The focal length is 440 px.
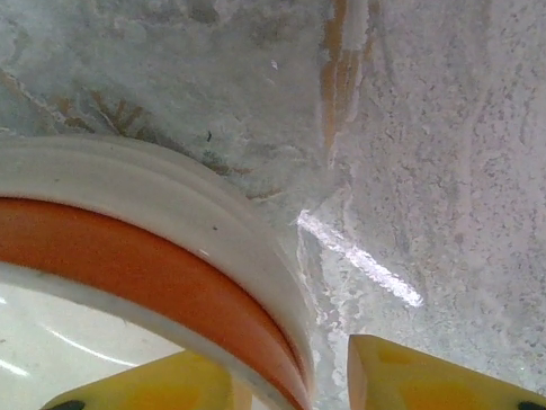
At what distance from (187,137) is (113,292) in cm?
8.4

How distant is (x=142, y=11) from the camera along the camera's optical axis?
4.70 inches

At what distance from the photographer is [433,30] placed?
11.5 cm

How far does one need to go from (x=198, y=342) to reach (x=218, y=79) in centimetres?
8.4

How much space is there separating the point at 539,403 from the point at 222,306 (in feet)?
0.164

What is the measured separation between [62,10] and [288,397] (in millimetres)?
114

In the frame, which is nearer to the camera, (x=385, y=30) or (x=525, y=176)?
(x=385, y=30)

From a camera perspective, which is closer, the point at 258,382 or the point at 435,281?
the point at 258,382

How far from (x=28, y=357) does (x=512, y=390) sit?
0.446 ft

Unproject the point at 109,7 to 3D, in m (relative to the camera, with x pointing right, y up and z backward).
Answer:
(-0.044, 0.054, -0.120)

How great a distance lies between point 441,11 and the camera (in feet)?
0.369

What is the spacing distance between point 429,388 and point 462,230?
9.4 cm

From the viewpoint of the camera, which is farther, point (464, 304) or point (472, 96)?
point (464, 304)

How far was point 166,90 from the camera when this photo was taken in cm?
13.2

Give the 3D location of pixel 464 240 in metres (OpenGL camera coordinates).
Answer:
(0.068, -0.013, -0.154)

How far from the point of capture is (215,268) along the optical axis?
84 mm

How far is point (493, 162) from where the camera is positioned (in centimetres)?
13.6

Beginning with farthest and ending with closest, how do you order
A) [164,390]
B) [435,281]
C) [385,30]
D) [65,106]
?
[435,281] → [65,106] → [385,30] → [164,390]

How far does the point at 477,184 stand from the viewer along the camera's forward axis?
141 millimetres

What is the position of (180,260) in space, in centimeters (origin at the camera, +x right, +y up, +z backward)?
(-1.6, -1.0, -7.7)

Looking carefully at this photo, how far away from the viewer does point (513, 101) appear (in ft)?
0.408

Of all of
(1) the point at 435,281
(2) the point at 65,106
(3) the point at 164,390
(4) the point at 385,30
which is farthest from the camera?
(1) the point at 435,281

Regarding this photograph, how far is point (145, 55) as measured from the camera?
0.126 metres
